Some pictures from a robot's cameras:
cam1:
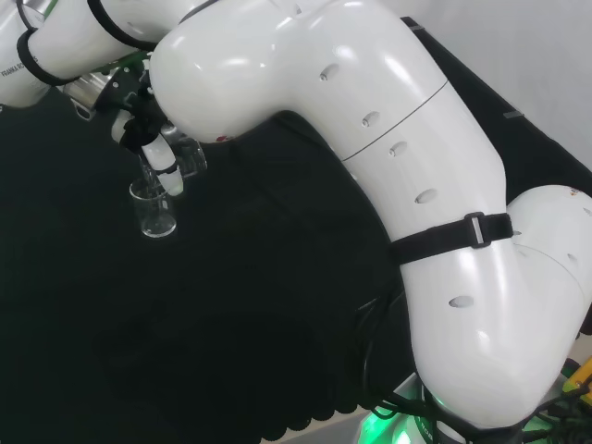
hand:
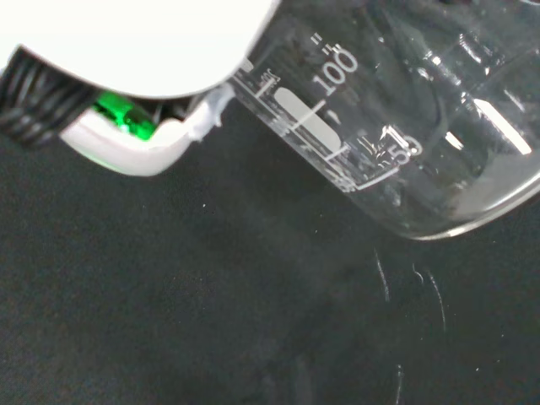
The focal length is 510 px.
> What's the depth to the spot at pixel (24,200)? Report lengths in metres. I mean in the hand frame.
0.215
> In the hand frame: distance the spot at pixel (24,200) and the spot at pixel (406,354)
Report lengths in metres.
0.198
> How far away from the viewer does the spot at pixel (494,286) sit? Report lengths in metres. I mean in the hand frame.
0.287
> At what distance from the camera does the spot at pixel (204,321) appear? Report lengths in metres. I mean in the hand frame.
0.238
